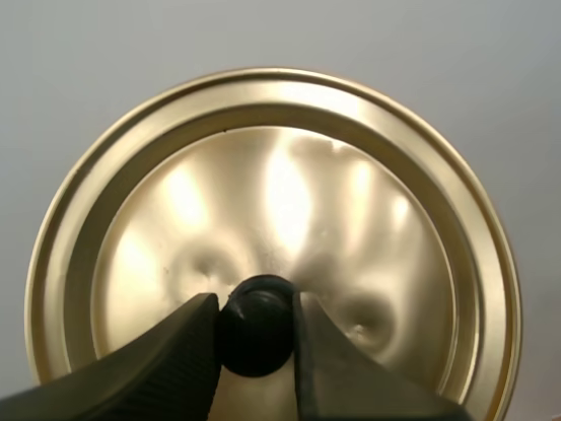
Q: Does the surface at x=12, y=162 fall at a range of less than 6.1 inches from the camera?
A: nope
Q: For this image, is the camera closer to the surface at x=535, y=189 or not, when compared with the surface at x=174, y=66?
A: yep
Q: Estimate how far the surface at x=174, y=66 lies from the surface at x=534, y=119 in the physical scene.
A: 11.9 inches
